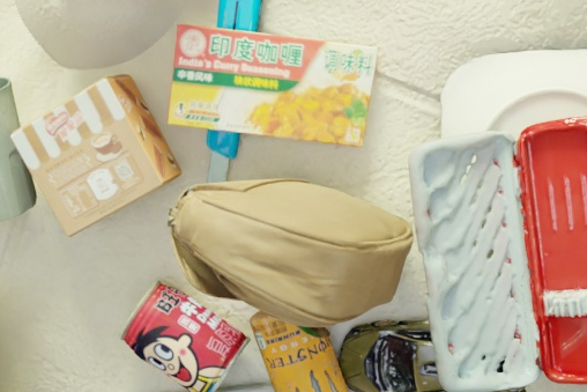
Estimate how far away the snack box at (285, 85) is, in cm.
82.9
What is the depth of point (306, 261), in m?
0.738
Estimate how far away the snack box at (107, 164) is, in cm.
86.1
